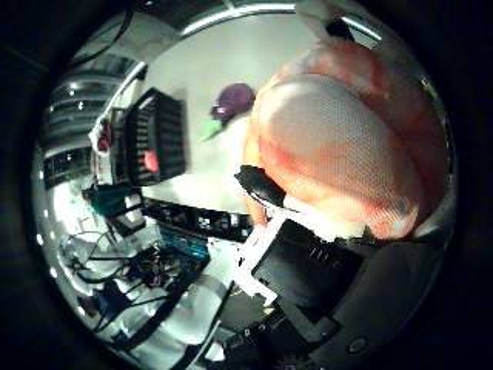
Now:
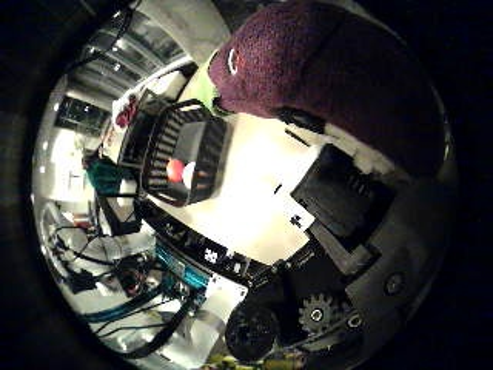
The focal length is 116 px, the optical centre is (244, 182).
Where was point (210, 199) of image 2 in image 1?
[187, 171]
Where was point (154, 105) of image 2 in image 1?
[128, 119]
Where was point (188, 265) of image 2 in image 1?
[189, 239]
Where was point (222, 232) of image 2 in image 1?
[206, 196]
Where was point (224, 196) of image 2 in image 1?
[196, 163]
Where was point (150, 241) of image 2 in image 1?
[156, 231]
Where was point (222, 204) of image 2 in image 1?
[197, 171]
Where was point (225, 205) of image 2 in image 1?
[200, 171]
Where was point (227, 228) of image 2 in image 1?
[208, 191]
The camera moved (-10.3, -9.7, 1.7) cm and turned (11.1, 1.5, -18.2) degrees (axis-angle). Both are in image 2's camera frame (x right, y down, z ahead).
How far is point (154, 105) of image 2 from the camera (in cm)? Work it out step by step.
In image 1: (128, 119)
Lens distortion: too large to triangulate
Depth ≈ 174.1 cm
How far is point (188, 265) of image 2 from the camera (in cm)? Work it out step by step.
In image 1: (189, 239)
Lens distortion: too large to triangulate
Depth ≈ 37.2 cm
